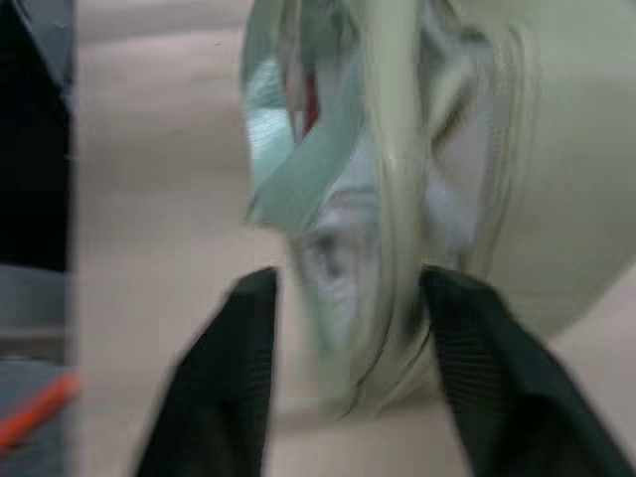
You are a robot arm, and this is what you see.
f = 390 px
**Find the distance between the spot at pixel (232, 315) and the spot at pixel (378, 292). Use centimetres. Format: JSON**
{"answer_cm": 3.5}

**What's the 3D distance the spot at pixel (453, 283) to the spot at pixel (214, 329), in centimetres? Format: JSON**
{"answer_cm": 4.8}

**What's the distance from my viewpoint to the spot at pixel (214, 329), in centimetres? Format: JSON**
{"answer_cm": 7.2}

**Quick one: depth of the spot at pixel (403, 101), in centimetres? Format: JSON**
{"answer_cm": 8.7}

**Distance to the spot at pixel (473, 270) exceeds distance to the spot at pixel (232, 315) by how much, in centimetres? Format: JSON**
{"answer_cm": 2.9}

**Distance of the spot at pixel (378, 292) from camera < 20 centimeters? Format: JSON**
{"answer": true}

